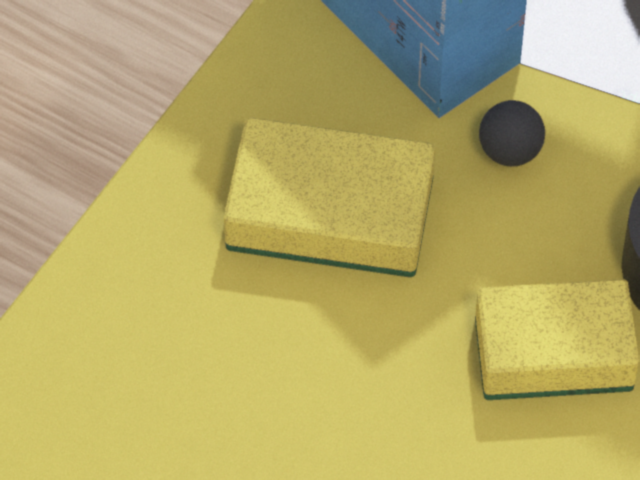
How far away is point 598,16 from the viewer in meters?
1.88

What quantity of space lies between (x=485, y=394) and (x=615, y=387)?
7.5cm

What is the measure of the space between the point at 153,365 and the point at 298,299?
0.10 meters

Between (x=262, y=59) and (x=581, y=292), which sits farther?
(x=262, y=59)

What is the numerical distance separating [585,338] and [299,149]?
0.680ft

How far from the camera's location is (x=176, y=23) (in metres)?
2.71

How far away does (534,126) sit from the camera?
5.901ft

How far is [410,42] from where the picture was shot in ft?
5.95

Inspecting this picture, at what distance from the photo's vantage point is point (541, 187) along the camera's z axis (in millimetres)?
1818

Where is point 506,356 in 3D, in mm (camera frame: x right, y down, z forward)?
(106, 66, 1716)

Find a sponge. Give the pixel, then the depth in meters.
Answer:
[329, 197], 1.771 meters

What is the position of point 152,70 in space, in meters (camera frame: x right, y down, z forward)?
(-0.148, -0.150, 2.678)

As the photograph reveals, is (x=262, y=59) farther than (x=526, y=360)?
Yes

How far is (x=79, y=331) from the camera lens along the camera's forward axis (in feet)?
5.79

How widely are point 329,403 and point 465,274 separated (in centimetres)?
11.8

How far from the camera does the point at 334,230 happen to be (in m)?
1.76

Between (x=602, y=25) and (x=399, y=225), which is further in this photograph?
(x=602, y=25)

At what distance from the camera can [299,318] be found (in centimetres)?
176.9
